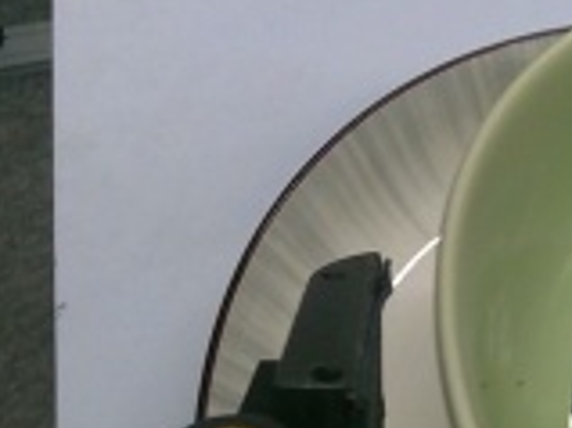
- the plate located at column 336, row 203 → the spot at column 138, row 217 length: 6.1 cm
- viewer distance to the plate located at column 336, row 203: 15.6 cm
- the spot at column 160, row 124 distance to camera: 21.2 cm
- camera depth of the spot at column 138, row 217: 19.8 cm
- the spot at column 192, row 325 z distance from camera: 17.9 cm
